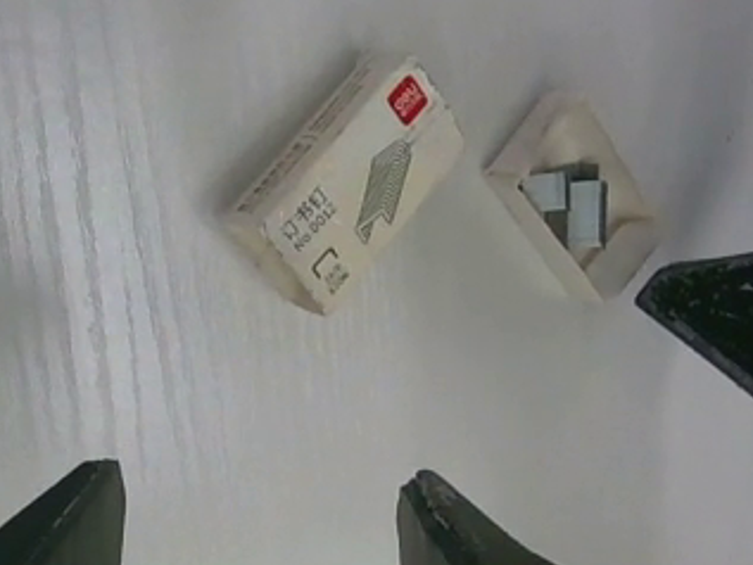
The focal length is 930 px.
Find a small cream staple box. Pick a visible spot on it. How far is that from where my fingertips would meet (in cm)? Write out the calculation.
Where the fingertips would meet: at (255, 494), depth ≈ 14.9 cm
Small cream staple box: at (328, 205), depth ≈ 20.1 cm
Ahead = object depth − fingertip depth = 20.1 − 14.9 = 5.2 cm
Right of the fingertips ≈ 1.6 cm
Down from the fingertips ≈ -5.6 cm
Distance = √(ahead² + right² + down²) = √(5.2² + 1.6² + (-5.6)²) = 7.8 cm
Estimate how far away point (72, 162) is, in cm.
18.9
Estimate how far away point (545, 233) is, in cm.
25.3
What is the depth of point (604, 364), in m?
0.29
